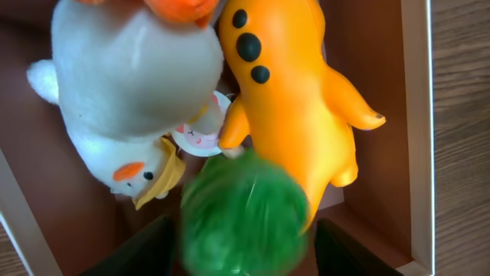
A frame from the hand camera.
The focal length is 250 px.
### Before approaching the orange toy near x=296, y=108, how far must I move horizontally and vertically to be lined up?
right 28 mm / up 27 mm

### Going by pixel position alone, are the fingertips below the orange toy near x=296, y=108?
yes

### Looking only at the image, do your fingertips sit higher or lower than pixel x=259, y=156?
lower

